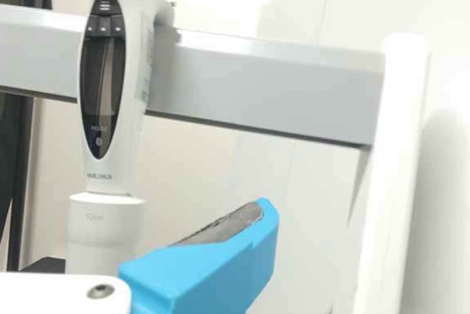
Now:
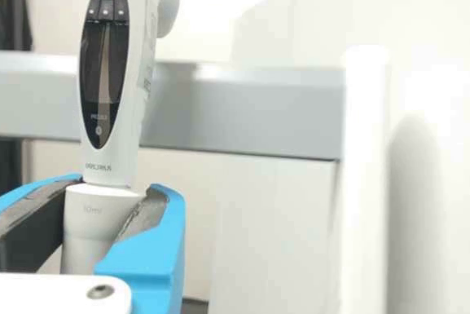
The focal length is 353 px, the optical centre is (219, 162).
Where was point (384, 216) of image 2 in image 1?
[410, 206]
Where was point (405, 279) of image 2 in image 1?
[420, 275]
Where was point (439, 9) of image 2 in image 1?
out of view
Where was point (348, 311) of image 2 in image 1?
[364, 298]
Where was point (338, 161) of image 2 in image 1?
[367, 147]
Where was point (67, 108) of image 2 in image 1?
hidden
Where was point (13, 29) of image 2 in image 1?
[34, 2]
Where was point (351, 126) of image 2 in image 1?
[384, 112]
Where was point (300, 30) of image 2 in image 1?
[331, 19]
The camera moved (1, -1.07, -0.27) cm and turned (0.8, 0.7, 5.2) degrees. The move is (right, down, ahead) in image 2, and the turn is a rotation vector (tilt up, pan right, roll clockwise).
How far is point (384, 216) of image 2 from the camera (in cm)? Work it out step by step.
Match in image 1: (410, 206)
Lens distortion: small
Without the rotation = (410, 206) rotated by (-0.8, -0.7, -5.2) degrees = (408, 193)
Parallax in x = 408 - 384 = 24 px
Pixels from centre = 408 - 219 = 189 px
Depth = (focal length * move right - pixels from centre * move ahead) / parallax = (353 * 1 - 189 * (-0.27)) / 24 = (353 - (-51.03)) / 24 = 404.03 / 24 = 16.8 cm
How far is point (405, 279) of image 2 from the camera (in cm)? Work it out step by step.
Match in image 1: (420, 275)
Lens distortion: small
Without the rotation = (420, 275) rotated by (-0.8, -0.7, -5.2) degrees = (425, 261)
Parallax in x = 425 - 405 = 20 px
Pixels from centre = 425 - 219 = 206 px
Depth = (focal length * move right - pixels from centre * move ahead) / parallax = (353 * 1 - 206 * (-0.27)) / 20 = (353 - (-55.62)) / 20 = 408.62 / 20 = 20.4 cm
